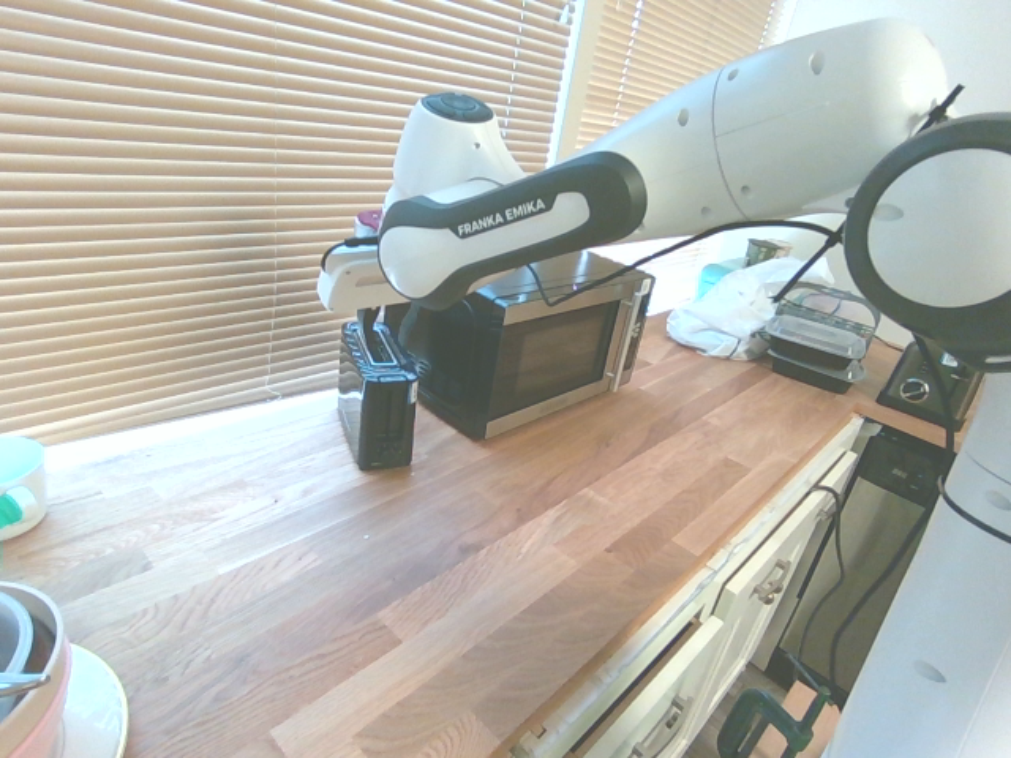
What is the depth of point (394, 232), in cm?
52.8
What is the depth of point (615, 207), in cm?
42.4
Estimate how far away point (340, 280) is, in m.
0.672
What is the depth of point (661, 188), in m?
0.421
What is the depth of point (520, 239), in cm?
47.0
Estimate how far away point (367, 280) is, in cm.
69.6
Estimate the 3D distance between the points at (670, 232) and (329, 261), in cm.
37.0
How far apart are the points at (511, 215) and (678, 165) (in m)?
0.122
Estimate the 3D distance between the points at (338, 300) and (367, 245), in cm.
7.2
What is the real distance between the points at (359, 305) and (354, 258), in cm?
6.9
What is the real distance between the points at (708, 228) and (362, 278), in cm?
38.7
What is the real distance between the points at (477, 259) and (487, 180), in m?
0.123
